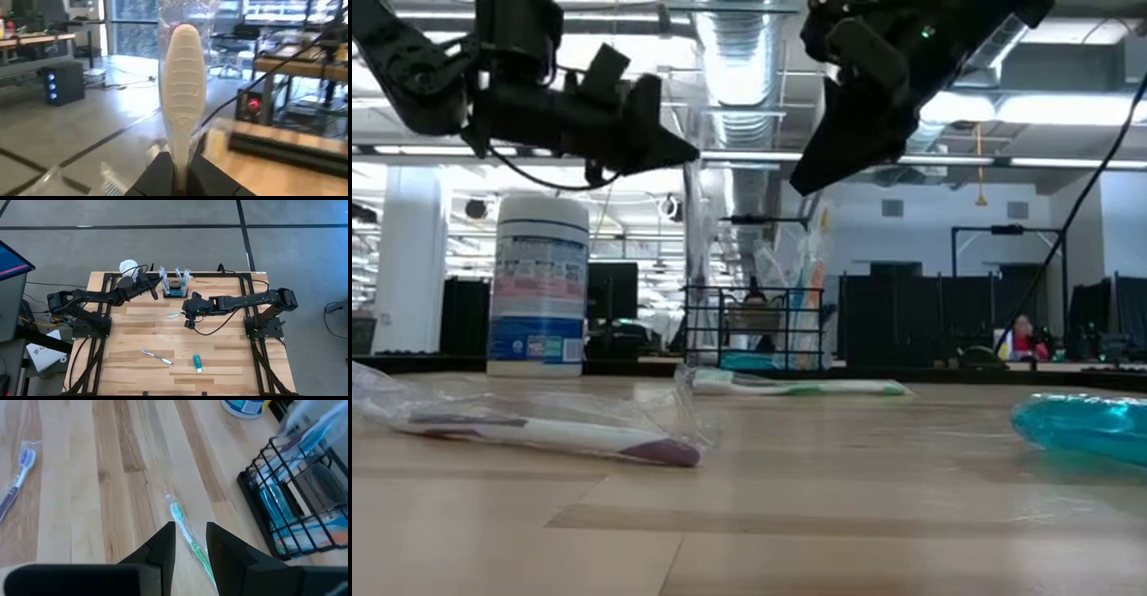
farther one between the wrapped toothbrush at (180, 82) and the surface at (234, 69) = the surface at (234, 69)
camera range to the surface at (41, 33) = 3.64 m
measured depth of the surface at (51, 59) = 3.80 m
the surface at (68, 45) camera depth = 4.04 m
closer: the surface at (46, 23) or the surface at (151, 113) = the surface at (151, 113)
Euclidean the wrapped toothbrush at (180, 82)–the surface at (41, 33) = 4.06 m
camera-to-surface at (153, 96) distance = 3.94 m
